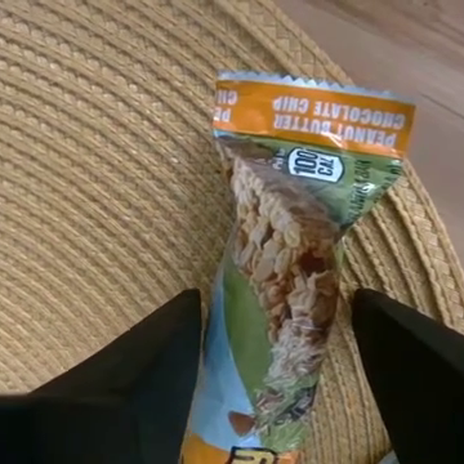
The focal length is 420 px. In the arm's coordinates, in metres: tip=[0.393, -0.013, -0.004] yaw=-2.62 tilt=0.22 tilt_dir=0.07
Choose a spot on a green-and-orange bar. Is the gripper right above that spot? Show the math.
Green-and-orange bar: pixel (291, 232)
Where the gripper would land: (279, 304)
Offset right in the picture ≈ 0.004 m
Offset up in the picture ≈ 0.025 m
Picture right, in the arm's axes = (cos(yaw), sin(yaw)) = (cos(-2.62), sin(-2.62)) = (-0.867, -0.498)
Picture up, in the arm's axes = (-sin(yaw), cos(yaw)) = (0.498, -0.867)
Move = offset right × picture right + offset up × picture up = 0.004 × (-0.867, -0.498) + 0.025 × (0.498, -0.867) = (0.009, -0.024) m
New position = tip + move = (0.393, -0.013) + (0.009, -0.024) = (0.402, -0.037) m
Distance to move = √(0.009² + (-0.024)²) = 0.026 m
Lined up (within 0.02 m)? 0.026 ≥ 0.02, so no
